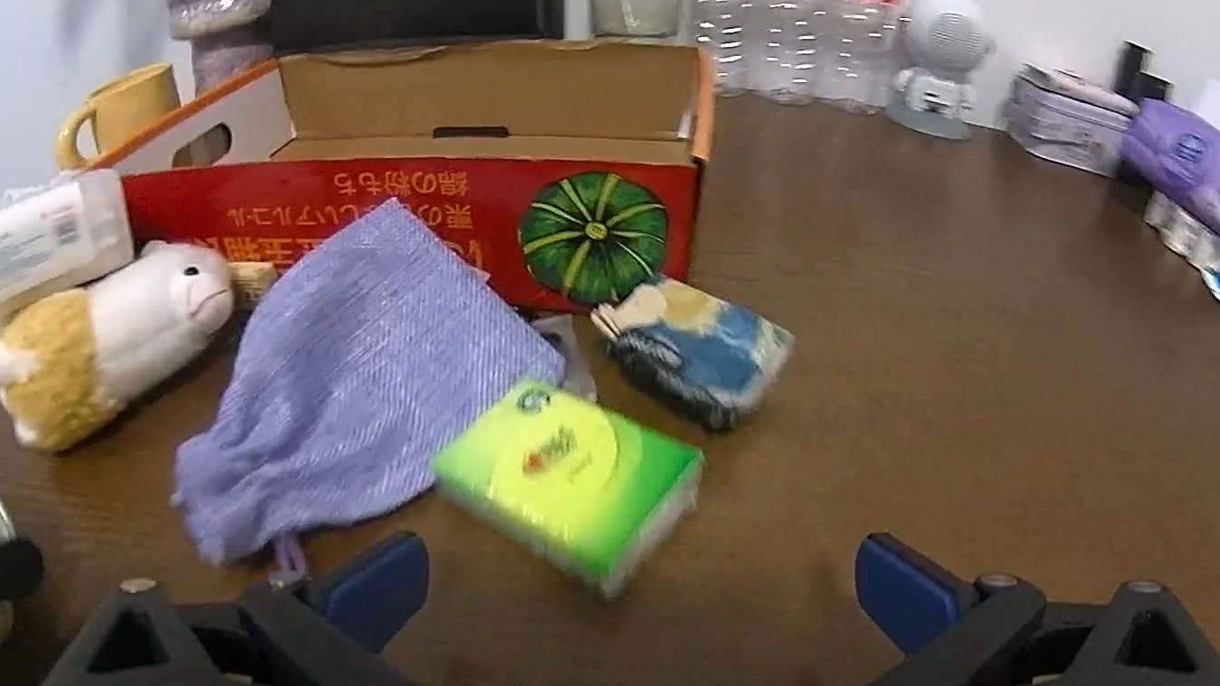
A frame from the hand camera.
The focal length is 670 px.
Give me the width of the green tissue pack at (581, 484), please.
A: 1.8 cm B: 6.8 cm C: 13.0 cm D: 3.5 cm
B
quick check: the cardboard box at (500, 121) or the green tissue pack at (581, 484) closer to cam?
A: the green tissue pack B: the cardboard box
A
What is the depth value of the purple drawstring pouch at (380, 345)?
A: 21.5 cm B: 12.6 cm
A
